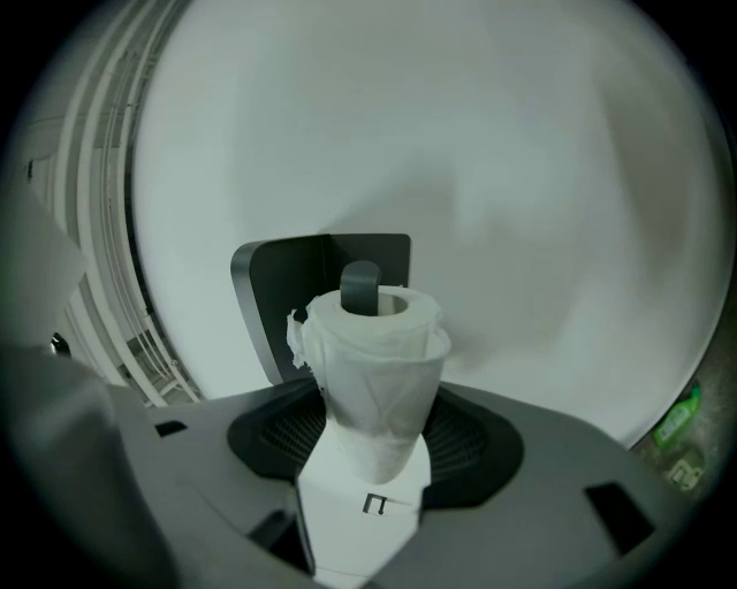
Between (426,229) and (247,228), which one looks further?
(247,228)

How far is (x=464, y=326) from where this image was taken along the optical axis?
183 millimetres

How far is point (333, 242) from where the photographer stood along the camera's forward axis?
0.583 ft

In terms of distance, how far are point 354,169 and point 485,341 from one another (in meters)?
0.245

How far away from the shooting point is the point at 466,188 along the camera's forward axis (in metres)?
0.139

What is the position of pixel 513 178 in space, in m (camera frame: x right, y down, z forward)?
(0.136, -0.112, 0.122)

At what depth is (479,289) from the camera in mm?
168

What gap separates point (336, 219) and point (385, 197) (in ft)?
0.190

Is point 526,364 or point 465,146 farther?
point 526,364

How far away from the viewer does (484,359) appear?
0.189 meters

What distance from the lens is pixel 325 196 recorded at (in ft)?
0.583

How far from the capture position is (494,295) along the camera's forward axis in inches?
6.49

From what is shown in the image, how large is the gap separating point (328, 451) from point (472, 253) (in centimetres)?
58.6

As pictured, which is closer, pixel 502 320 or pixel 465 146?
pixel 465 146

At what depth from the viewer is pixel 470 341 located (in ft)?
0.613

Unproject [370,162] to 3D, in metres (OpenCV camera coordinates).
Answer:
(-0.003, -0.136, 0.154)

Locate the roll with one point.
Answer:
(372, 369)

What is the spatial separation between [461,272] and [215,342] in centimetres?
52.4
